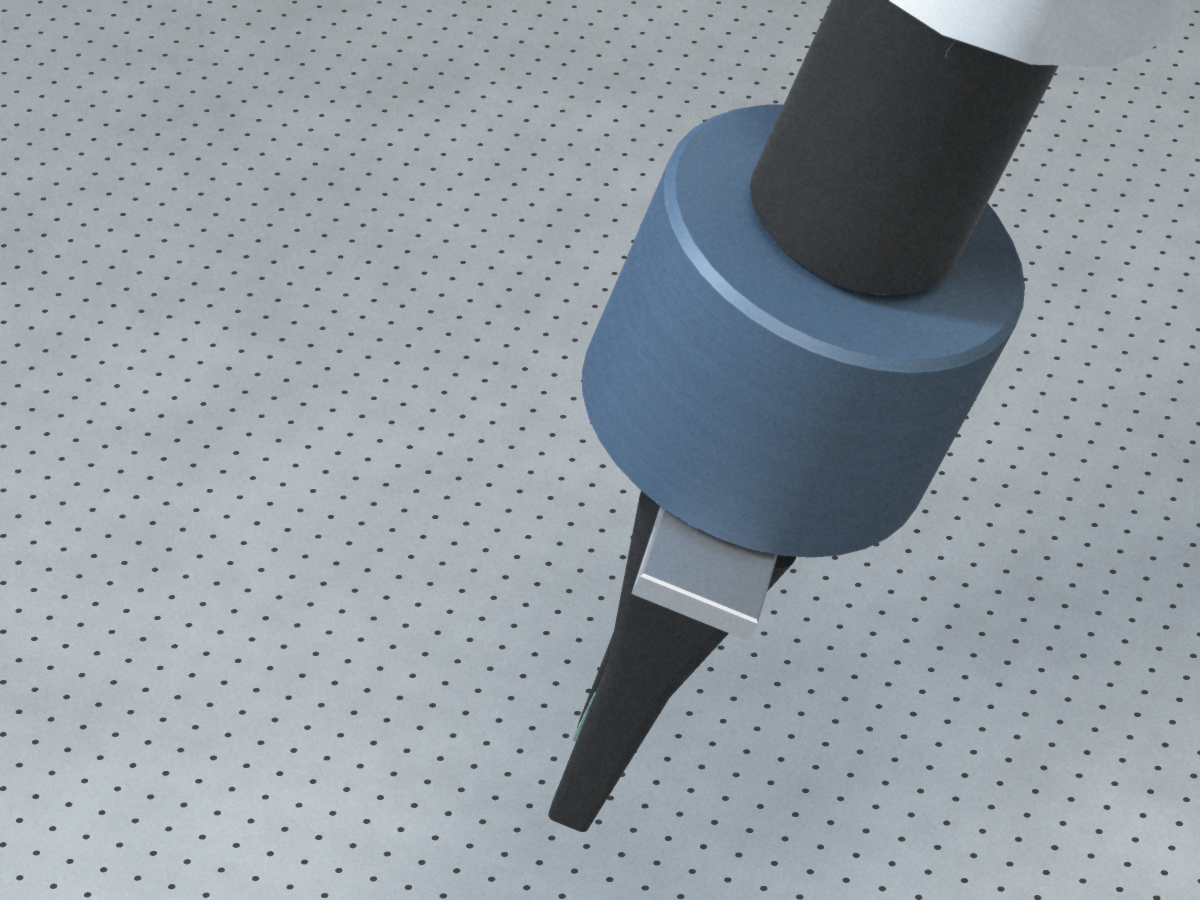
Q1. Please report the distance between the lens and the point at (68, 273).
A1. I'd say 1551 mm.

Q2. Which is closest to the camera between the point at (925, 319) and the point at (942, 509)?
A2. the point at (925, 319)

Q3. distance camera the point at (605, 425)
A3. 662 mm, roughly.

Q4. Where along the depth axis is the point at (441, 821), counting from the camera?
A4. About 1272 mm from the camera.

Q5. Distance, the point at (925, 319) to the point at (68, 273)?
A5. roughly 963 mm

